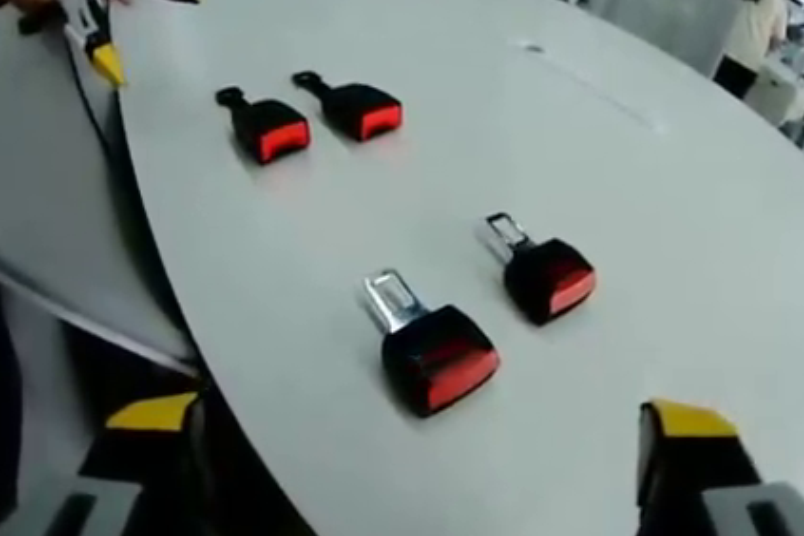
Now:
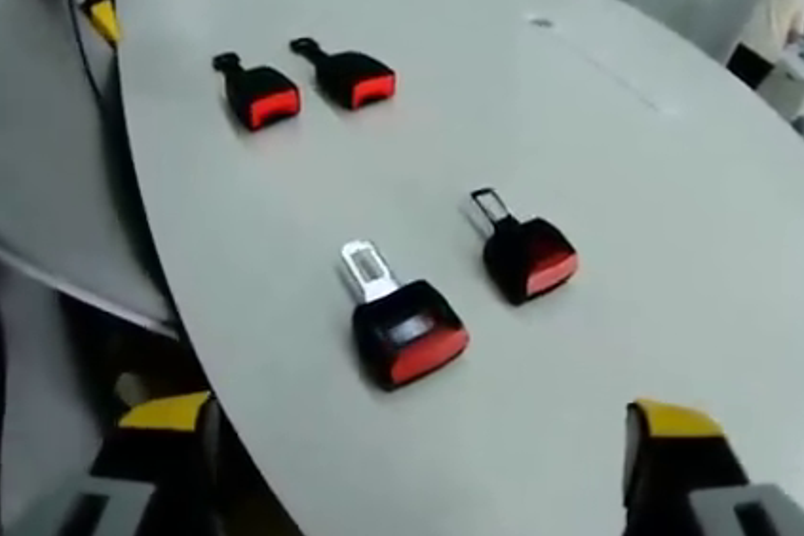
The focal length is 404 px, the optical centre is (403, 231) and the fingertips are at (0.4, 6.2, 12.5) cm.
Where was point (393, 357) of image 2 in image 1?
[429, 383]
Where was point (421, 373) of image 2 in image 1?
[455, 398]
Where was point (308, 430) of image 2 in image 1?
[343, 461]
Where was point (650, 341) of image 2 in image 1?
[668, 351]
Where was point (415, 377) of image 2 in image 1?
[449, 402]
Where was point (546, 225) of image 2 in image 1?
[563, 245]
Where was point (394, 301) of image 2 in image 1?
[423, 328]
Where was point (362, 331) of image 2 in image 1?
[392, 360]
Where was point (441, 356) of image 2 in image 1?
[474, 379]
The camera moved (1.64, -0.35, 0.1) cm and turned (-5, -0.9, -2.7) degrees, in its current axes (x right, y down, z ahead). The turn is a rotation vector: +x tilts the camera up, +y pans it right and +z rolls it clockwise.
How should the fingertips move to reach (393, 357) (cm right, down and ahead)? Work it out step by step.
Match in image 1: (429, 383)
Lens distortion: small
Without the rotation = (429, 383) rotated by (5, 0.9, 2.7) degrees = (428, 345)
Parallax in x = 428 - 393 = 35 px
Pixels from centre = 428 - 403 = 25 px
Depth = (focal length * move right - pixels from centre * move ahead) / parallax = (404 * 1.64 - 25 * 0.1) / 35 = (662.56 - 2.5) / 35 = 660.06 / 35 = 18.9 cm
Right of the camera: about -0.4 cm
Down from the camera: about 6.1 cm
From the fingertips = (right, down, depth) - fingertips = (-0.4, 6.1, 18.9) - (0.4, 6.2, 12.5) = (-0.8, -0.1, 6.4) cm
Would the fingertips close on that exact spot? no
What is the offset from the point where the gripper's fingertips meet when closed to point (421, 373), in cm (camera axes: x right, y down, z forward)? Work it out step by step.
Match in image 1: (455, 398)
Lens distortion: small
Without the rotation = (455, 398) rotated by (5, 0.9, 2.7) degrees = (453, 361)
Parallax in x = 453 - 421 = 32 px
Pixels from centre = 453 - 403 = 50 px
Depth = (focal length * move right - pixels from centre * move ahead) / parallax = (404 * 1.64 - 50 * 0.1) / 32 = (662.56 - 5) / 32 = 657.56 / 32 = 20.5 cm
Right of the camera: about 0.9 cm
Down from the camera: about 7.6 cm
From the fingertips = (right, down, depth) - fingertips = (0.9, 7.6, 20.5) - (0.4, 6.2, 12.5) = (0.5, 1.4, 8.0) cm
Would the fingertips close on that exact spot? no
